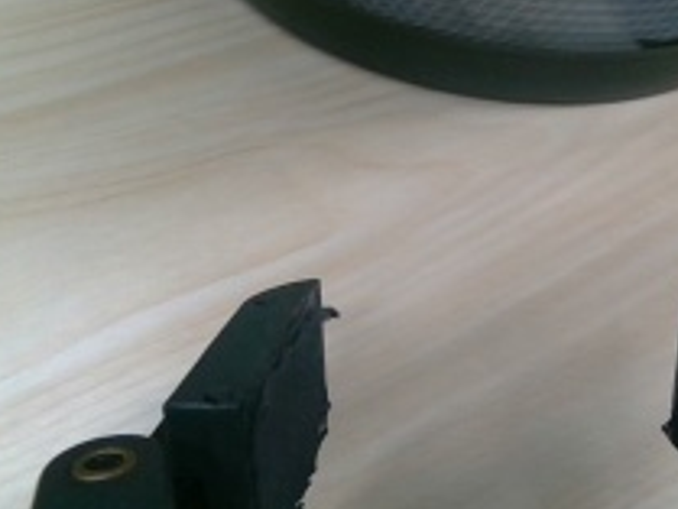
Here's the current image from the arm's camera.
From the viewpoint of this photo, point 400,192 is 15.4 centimetres away.
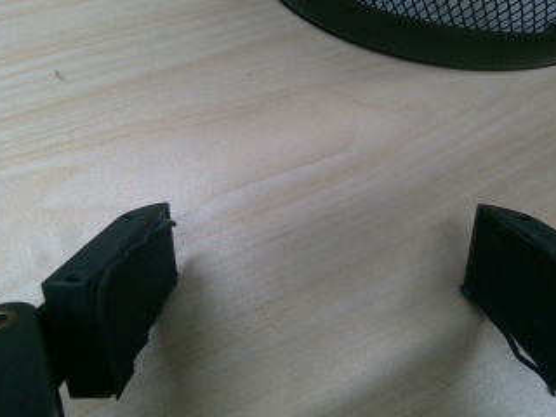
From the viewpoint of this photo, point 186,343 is 9.7 centimetres away.
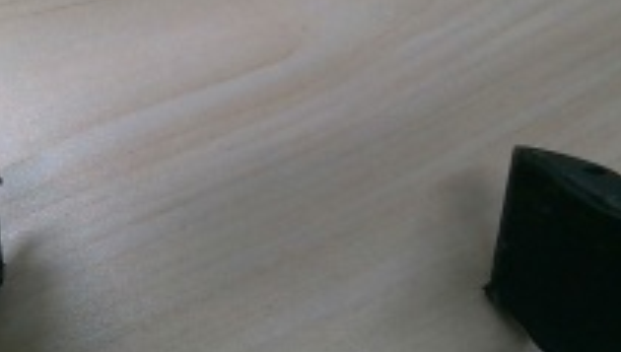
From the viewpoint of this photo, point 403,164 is 11.8 centimetres away.
